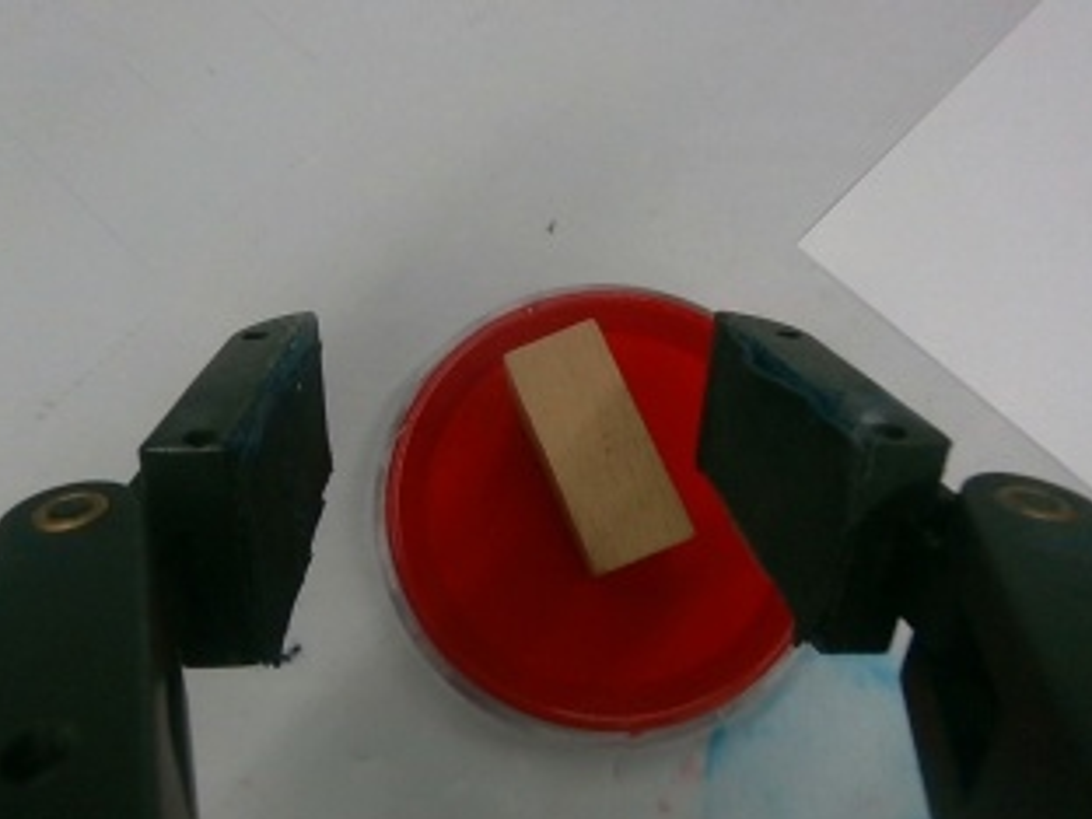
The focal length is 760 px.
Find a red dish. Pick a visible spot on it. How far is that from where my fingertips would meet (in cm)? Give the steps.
Where the fingertips would meet: pixel (510, 387), depth ≈ 10.8 cm
Red dish: pixel (512, 579), depth ≈ 13.0 cm
Forward = object depth - fingertip depth = 13.0 - 10.8 = 2.2 cm
Right of the fingertips ≈ 0.1 cm
Down from the fingertips ≈ 3.2 cm
Distance = √(forward² + right² + down²) = √(2.2² + 0.1² + 3.2²) = 3.9 cm
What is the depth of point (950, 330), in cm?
14.7
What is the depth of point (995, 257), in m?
0.15
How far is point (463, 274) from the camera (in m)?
0.16
